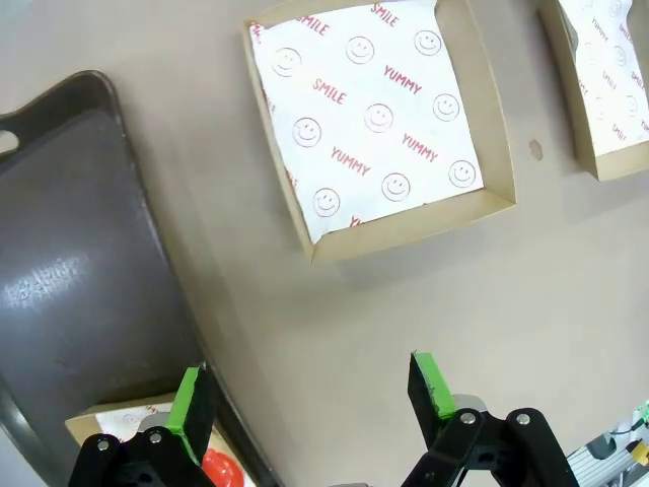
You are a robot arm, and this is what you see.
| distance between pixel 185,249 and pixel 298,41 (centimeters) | 14.9 |
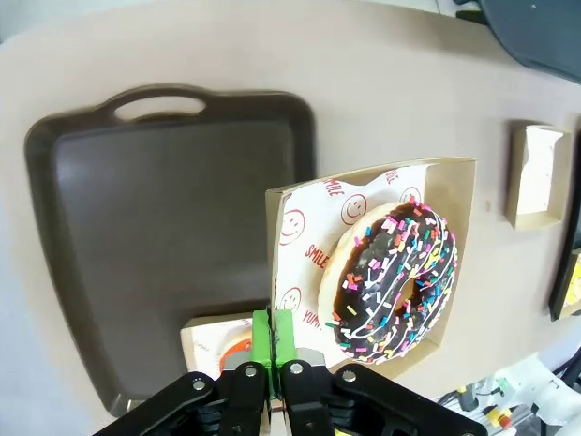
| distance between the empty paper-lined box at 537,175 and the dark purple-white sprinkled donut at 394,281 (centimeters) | 42.5 |
